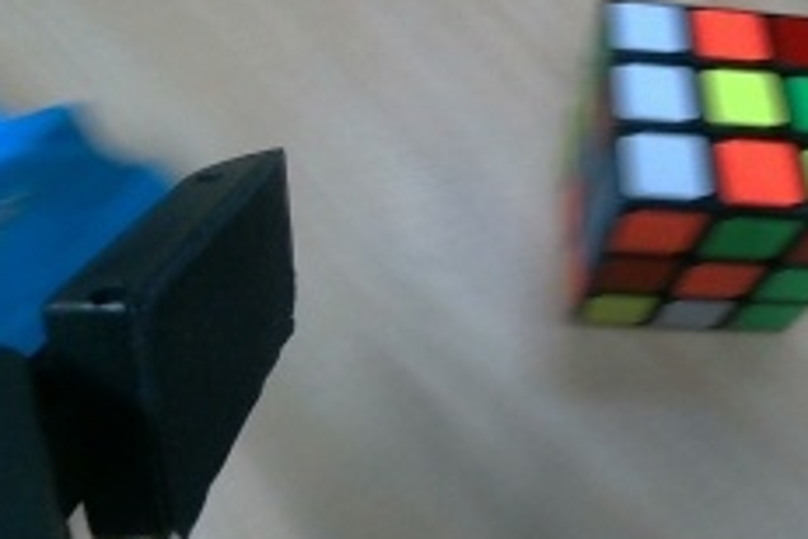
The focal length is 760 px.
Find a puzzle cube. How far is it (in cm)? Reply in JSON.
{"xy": [729, 169], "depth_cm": 14.8}
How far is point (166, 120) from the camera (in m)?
0.210
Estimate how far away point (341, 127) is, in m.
0.214
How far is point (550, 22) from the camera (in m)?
0.245
